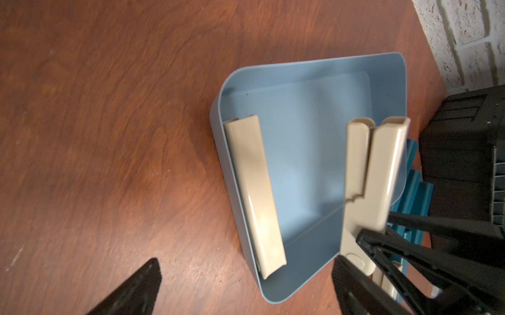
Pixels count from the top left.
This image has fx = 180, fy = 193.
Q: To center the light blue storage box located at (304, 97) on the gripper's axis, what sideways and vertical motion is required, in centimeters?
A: 6.2 right, 5.7 up
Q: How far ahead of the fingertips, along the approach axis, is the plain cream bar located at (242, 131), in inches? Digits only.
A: 2.3
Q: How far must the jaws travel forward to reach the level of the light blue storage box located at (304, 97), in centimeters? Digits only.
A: 14.6
